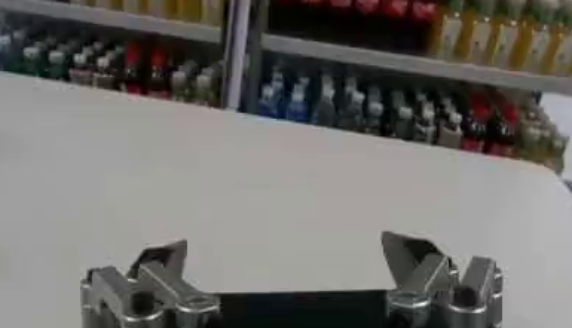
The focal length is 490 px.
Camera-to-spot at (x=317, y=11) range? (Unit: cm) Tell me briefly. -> About 127.3 centimeters from the camera.
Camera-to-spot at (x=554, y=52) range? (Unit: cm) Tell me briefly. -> About 126.0 centimeters from the camera.
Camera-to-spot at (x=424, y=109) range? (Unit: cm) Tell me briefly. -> About 137.6 centimeters from the camera.
